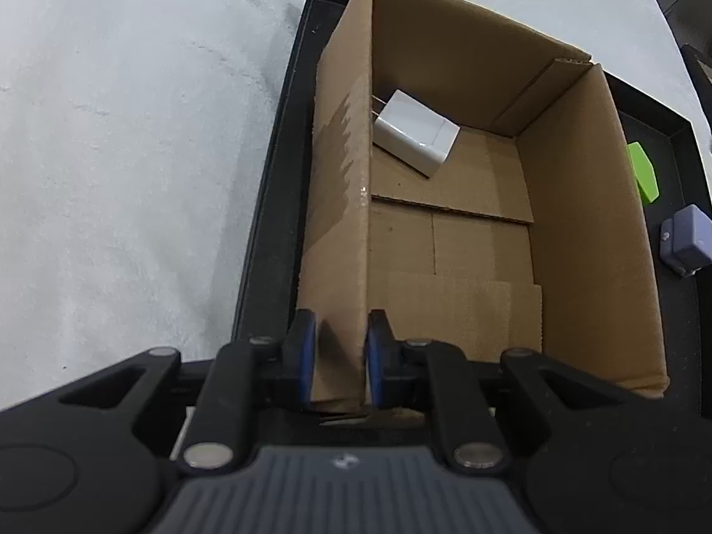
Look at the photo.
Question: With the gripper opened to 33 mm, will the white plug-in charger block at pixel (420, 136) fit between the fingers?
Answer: no

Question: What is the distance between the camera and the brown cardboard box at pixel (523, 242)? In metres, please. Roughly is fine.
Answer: 0.28 m

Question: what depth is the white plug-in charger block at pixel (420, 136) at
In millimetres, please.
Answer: 263 mm

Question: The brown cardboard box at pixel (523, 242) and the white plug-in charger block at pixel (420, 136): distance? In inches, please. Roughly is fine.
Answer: 4 in

